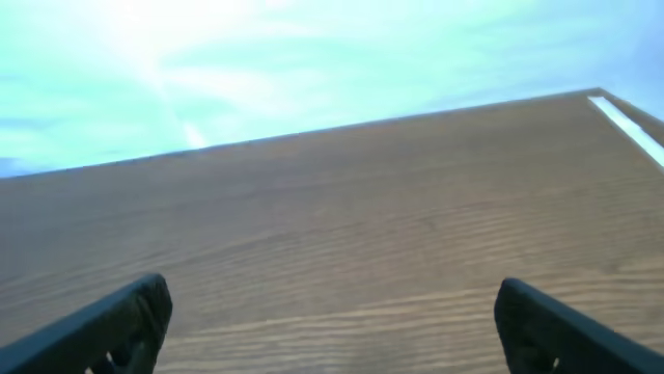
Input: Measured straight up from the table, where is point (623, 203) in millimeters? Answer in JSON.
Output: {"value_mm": 0}
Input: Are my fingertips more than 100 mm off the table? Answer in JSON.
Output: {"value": true}
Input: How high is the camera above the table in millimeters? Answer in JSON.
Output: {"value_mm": 317}
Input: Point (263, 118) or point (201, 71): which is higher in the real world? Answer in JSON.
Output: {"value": "point (201, 71)"}
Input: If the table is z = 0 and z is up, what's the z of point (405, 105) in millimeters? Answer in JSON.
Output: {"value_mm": 25}
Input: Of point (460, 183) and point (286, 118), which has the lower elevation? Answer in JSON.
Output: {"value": "point (460, 183)"}
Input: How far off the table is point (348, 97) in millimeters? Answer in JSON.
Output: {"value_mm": 57}
